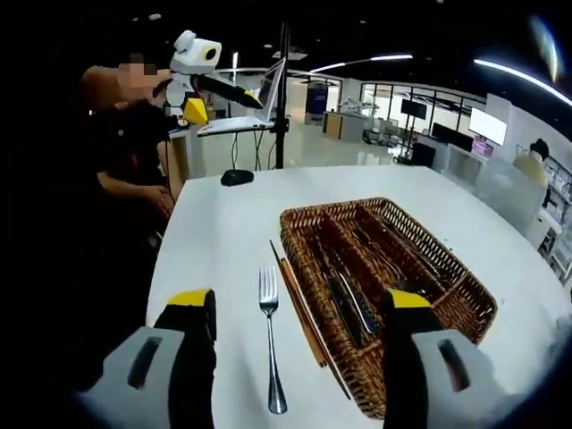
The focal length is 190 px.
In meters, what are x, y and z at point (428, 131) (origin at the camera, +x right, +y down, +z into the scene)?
(3.623, -2.110, 3.940)

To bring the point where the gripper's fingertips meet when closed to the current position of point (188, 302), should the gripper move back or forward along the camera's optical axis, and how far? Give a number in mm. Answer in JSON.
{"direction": "back", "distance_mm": 47}

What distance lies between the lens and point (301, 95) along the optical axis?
5975 millimetres

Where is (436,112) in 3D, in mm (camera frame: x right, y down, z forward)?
(4077, -2810, 3826)

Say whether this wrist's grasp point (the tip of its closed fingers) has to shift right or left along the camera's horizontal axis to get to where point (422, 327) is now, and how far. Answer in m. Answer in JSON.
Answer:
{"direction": "right", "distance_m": 0.045}

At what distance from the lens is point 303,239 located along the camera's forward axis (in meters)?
0.340

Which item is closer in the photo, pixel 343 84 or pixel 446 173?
pixel 446 173

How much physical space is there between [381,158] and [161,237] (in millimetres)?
4329

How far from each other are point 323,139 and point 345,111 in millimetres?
1360

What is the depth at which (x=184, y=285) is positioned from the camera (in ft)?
0.769

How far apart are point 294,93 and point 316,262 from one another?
7.071m

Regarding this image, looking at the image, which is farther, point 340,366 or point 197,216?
point 197,216

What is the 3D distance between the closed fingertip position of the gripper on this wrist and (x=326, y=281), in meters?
0.150

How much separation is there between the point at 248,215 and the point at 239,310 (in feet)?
0.737

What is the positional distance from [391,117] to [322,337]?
6435 millimetres

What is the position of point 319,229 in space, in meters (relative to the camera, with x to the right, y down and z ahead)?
(0.045, 0.040, 0.365)

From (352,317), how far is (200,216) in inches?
14.19

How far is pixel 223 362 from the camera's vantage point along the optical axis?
0.151 m

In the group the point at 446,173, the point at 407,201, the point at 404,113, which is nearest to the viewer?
the point at 407,201

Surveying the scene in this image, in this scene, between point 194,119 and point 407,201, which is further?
point 407,201

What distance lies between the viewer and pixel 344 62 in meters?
4.409

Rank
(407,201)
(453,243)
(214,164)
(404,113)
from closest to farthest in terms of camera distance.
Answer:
1. (453,243)
2. (407,201)
3. (214,164)
4. (404,113)

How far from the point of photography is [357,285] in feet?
0.829

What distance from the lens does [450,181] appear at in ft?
2.442

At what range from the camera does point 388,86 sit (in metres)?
4.699

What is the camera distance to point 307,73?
18.097 feet

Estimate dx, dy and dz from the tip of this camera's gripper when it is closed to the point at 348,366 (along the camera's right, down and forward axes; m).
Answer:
(0.042, 0.109, 0.011)
